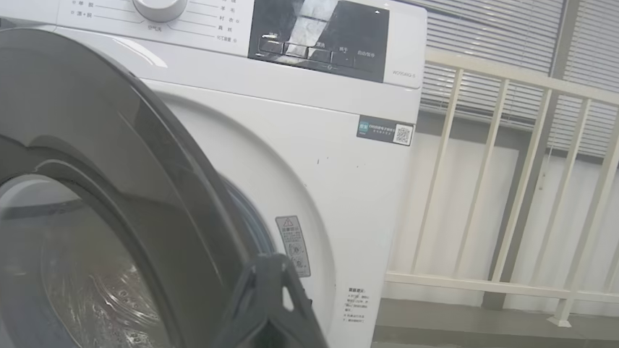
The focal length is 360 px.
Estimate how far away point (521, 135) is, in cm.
126.6
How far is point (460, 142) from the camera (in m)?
1.261
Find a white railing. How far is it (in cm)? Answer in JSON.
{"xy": [512, 76], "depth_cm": 110.4}
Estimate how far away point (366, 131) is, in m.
0.384
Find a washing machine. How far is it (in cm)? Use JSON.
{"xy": [187, 72], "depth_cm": 35.4}
